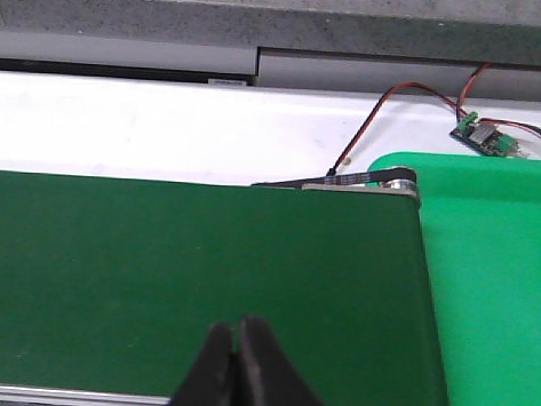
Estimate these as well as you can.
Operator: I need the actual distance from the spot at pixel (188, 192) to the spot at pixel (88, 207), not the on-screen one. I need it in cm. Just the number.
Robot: 6.5
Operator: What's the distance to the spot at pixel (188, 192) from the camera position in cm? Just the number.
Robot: 37.3
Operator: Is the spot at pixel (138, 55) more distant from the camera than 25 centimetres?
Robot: yes
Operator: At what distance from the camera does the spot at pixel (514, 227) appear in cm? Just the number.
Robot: 45.3
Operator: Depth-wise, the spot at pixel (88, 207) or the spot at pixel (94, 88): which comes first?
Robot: spot at pixel (88, 207)
